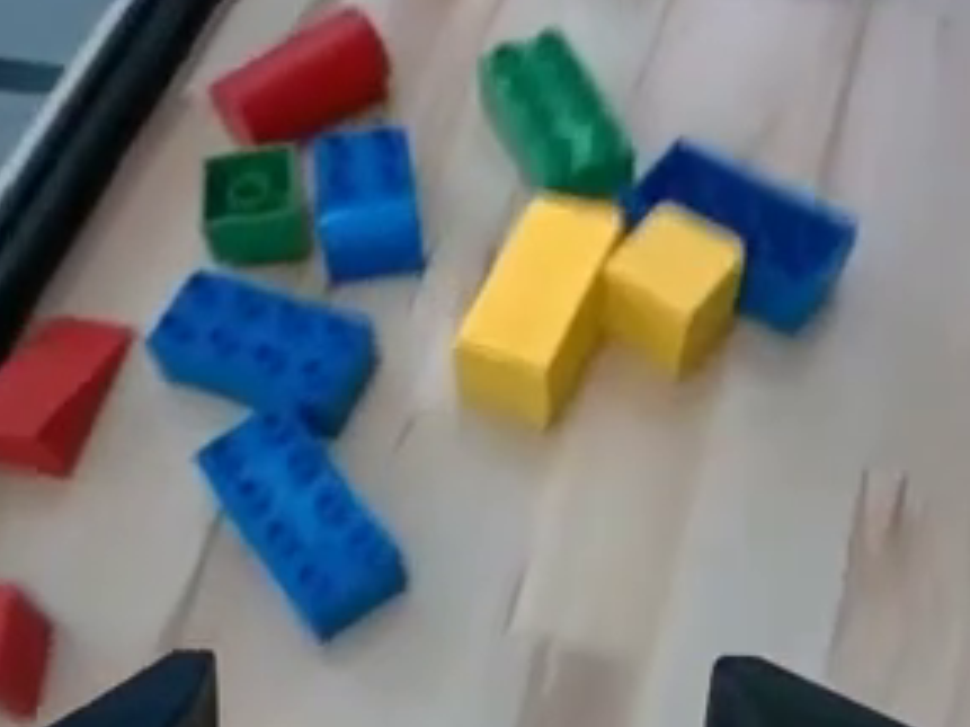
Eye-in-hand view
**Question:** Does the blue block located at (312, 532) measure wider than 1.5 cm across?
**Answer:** yes

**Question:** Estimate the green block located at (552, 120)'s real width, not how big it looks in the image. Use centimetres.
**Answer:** 3.5

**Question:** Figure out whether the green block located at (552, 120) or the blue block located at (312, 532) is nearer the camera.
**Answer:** blue block

